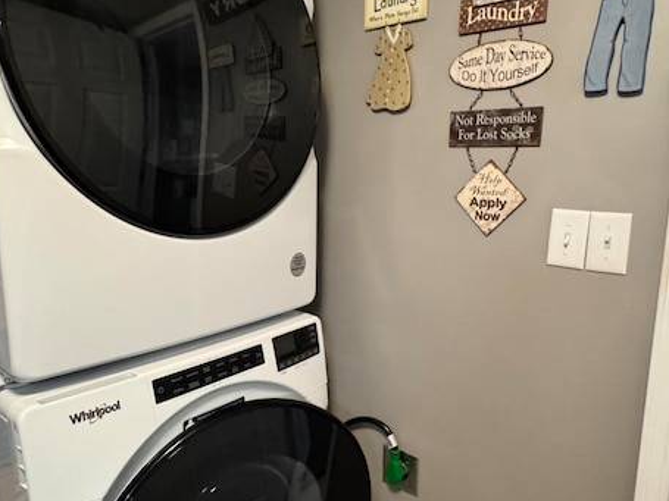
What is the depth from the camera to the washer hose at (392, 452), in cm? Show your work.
Opposite edges: (360, 415), (407, 482)
Real span across the view ≈ 21.3 cm
Span in the image = sqrt((407 - 360)^2 + (482 - 415)^2) = 82 px
Focal length ≈ 490 px
Distance from the camera = focal length * real span / span in the image = 490 * 21.3 / 82 = 127.3 cm
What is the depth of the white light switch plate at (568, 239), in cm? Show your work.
Opposite edges: (571, 209), (564, 268)
Real span across the view ≈ 12.0 cm
Span in the image = sqrt((571 - 564)^2 + (268 - 209)^2) = 59 px
Distance from the camera = focal length * real span / span in the image = 490 * 12.0 / 59 = 99.7 cm
